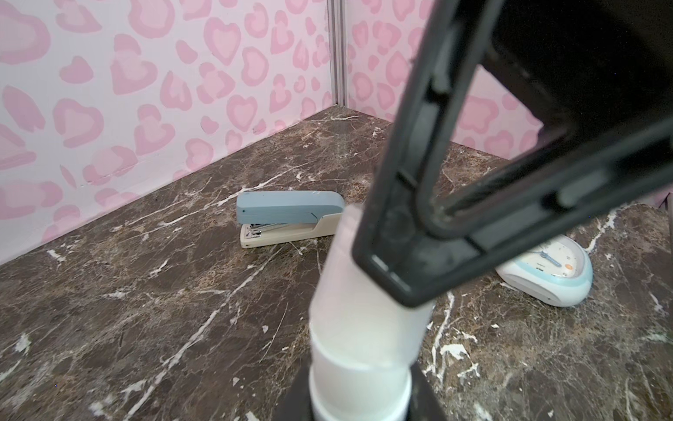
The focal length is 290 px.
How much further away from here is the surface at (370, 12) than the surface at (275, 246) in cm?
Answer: By about 25.0 centimetres.
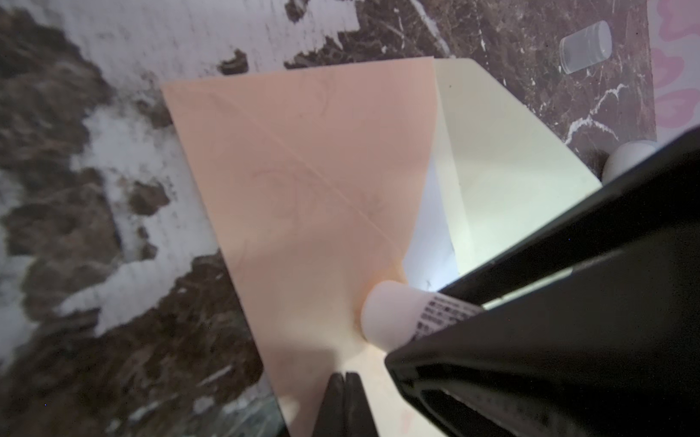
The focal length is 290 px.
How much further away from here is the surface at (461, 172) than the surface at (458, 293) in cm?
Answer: By about 4.9 centimetres.
